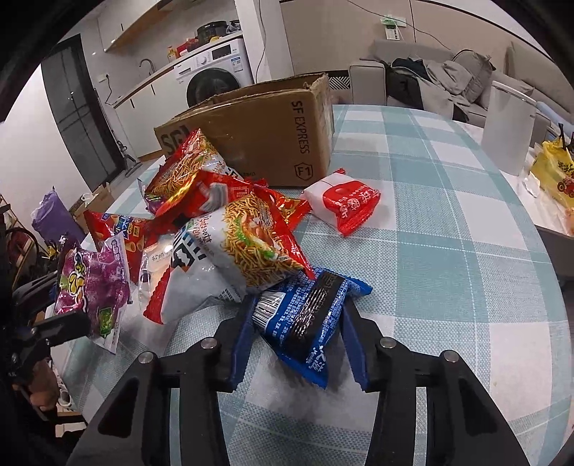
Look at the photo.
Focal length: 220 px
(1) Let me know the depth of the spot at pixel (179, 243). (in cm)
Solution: About 10.9 cm.
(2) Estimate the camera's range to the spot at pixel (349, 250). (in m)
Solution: About 0.174 m.
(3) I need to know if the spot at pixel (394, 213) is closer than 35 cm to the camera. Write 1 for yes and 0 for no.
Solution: 1
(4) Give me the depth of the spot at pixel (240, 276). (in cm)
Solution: About 11.2 cm.
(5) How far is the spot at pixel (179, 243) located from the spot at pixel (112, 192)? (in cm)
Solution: About 285.2 cm.
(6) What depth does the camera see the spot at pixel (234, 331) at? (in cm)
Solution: About 8.4 cm.
